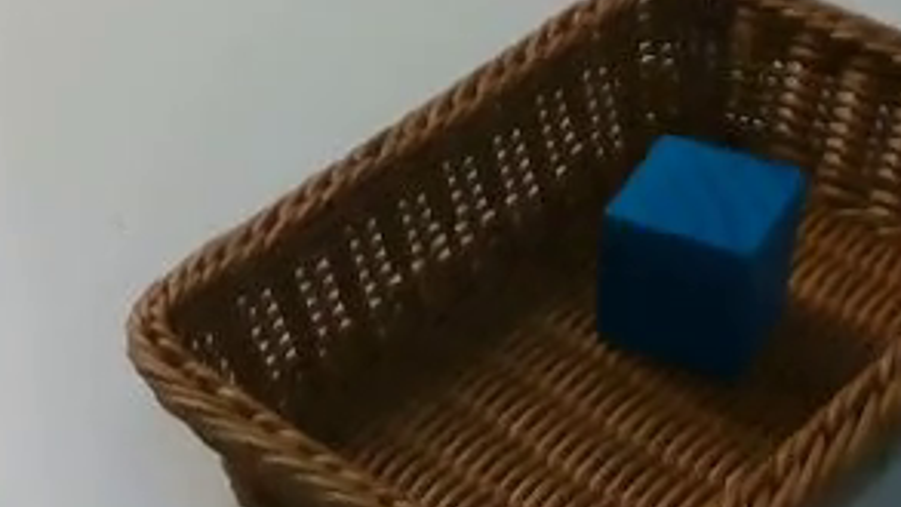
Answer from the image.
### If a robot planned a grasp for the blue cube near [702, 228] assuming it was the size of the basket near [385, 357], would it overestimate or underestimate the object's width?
Overestimate

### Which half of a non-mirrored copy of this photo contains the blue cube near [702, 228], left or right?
Right

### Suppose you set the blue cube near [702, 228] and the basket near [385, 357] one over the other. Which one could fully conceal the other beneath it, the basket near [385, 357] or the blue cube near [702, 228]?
The basket

